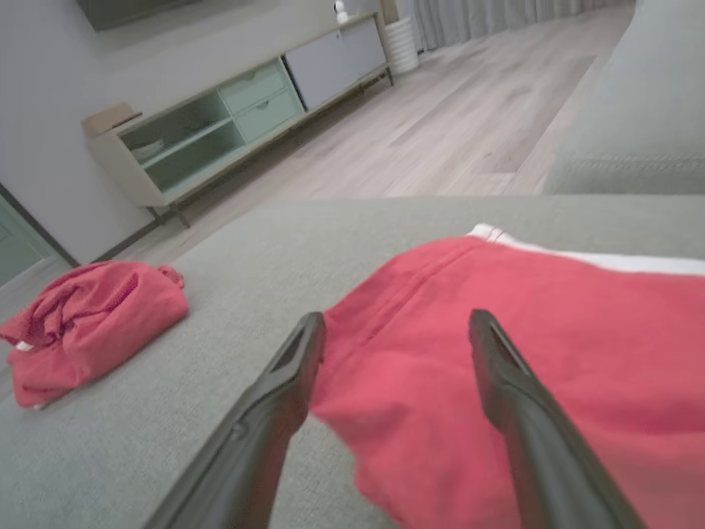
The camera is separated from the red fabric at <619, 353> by 10.7 cm.
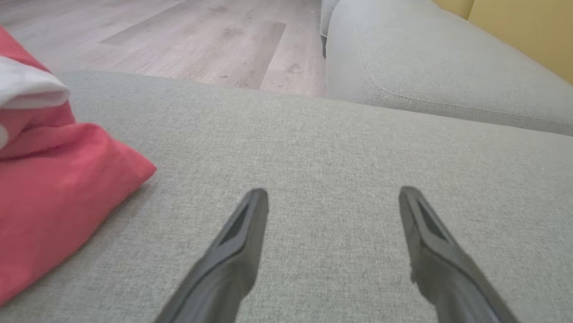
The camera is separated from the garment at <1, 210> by 15.6 cm.
